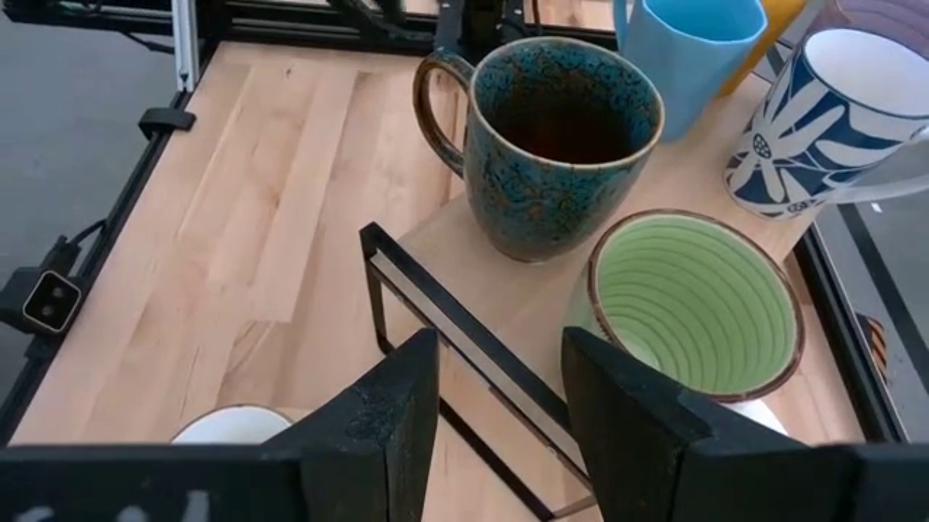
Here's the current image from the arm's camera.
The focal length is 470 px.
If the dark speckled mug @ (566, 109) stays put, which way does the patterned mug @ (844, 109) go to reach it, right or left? Left
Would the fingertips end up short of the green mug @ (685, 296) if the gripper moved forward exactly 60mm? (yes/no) Yes
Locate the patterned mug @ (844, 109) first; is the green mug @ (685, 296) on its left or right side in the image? Left
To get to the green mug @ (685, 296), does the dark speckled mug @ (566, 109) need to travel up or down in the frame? Down
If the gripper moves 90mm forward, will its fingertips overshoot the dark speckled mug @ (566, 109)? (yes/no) No
